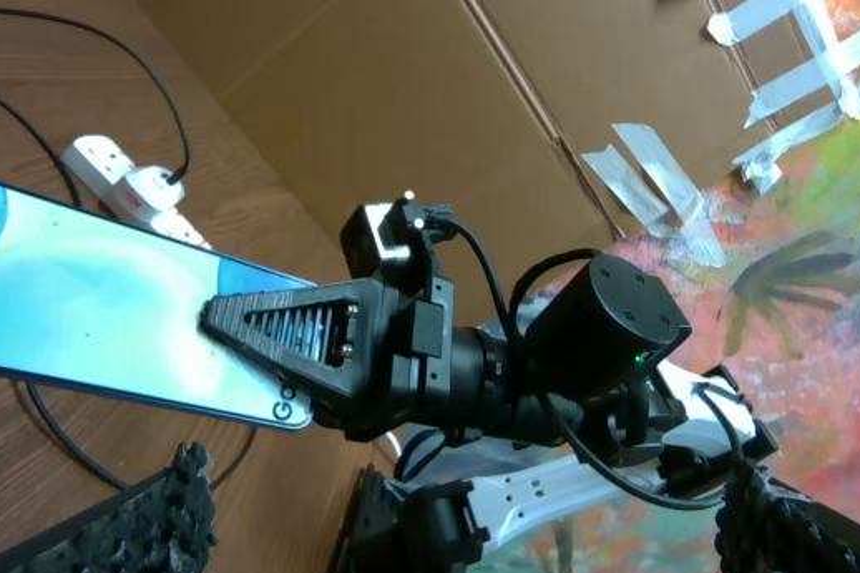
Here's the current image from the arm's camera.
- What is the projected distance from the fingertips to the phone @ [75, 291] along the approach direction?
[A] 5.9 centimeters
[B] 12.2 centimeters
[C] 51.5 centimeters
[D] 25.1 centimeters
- B
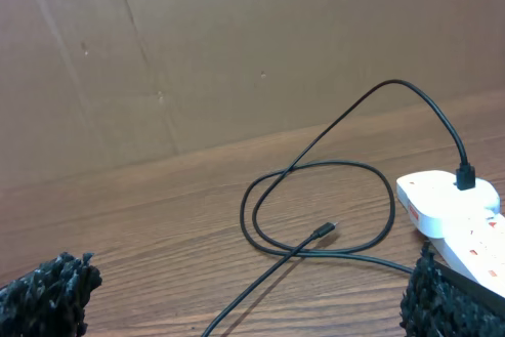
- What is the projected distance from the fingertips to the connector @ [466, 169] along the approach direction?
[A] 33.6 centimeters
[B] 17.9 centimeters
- B
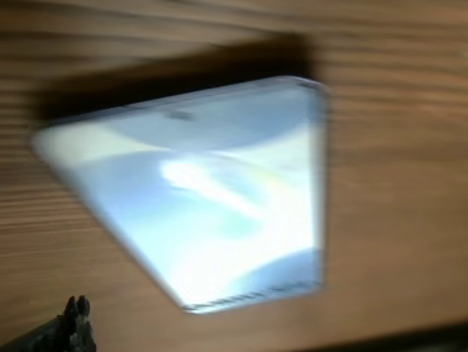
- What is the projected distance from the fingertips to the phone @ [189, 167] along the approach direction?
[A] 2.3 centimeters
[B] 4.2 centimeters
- B
